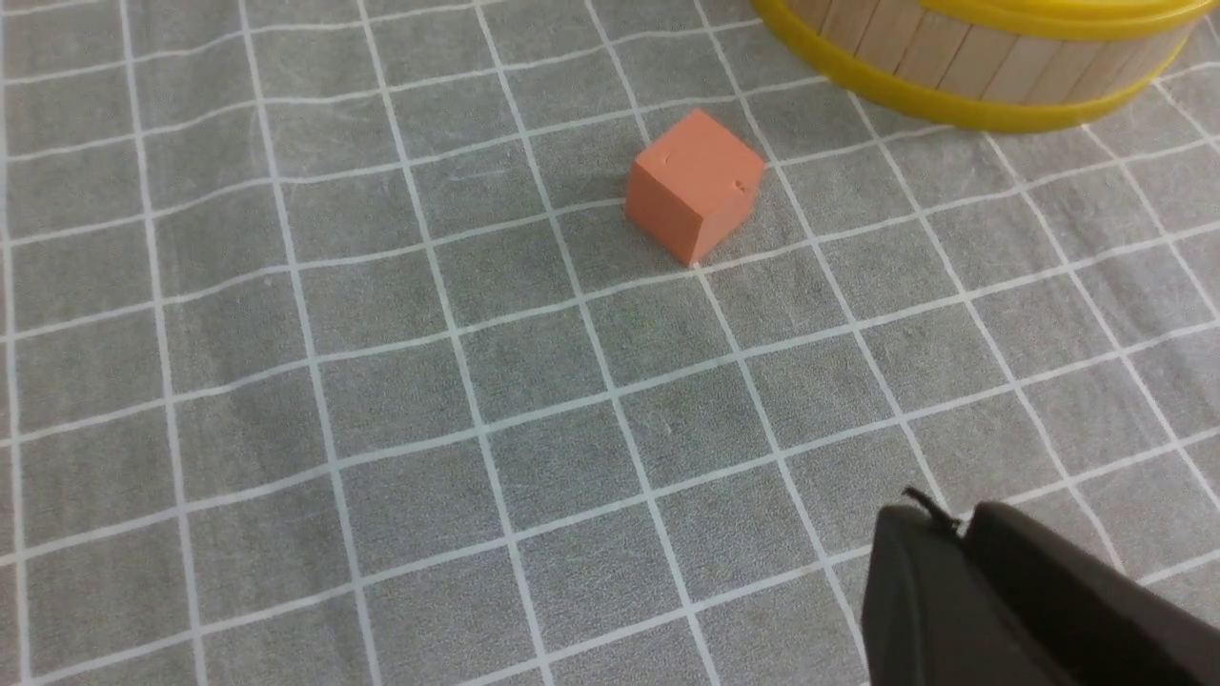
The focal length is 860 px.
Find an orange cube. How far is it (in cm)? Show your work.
Pixel: (695, 185)
Edge pixels: (650, 235), (735, 136)
Apparent size = √((735 - 650)² + (235 - 136)²) = 130 px
Real size ≈ 4.9 cm
Depth = focal length × real size / apparent size = 860 × 4.9 / 130 = 32.4 cm
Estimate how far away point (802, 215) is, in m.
0.351
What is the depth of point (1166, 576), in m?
0.296
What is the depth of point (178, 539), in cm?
27.2
